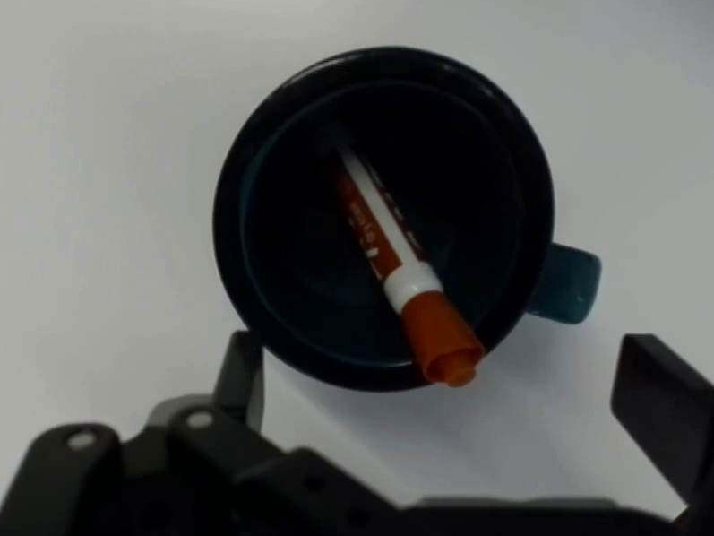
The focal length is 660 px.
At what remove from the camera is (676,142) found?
0.291m

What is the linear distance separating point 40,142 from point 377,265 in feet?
0.550

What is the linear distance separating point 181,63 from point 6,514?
0.743 ft

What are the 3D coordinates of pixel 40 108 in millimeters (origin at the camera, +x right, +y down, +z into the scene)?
(-136, -69, 277)

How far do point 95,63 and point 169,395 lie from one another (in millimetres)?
150

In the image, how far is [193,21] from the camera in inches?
10.83

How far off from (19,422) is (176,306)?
9.3 cm

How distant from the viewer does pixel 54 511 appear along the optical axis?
0.088 m

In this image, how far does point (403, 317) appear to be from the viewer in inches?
7.81

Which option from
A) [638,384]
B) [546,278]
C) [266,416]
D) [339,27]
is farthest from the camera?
[266,416]

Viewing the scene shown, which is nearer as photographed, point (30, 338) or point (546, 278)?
point (546, 278)

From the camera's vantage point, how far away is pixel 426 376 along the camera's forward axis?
0.188 m

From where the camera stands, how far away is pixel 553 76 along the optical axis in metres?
0.285

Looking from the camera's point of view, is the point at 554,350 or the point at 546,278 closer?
the point at 546,278

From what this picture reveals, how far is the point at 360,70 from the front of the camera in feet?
0.625

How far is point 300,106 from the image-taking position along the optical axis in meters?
0.189

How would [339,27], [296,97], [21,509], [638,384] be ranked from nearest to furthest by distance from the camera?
[21,509] → [638,384] → [296,97] → [339,27]

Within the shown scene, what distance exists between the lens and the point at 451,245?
0.886 ft

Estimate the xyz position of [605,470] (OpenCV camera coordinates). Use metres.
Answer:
(0.114, 0.094, 0.311)

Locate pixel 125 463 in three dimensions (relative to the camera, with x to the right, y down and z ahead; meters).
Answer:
(-0.039, 0.033, 0.107)

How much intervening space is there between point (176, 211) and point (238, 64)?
69 mm

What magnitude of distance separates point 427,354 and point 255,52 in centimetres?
16.1
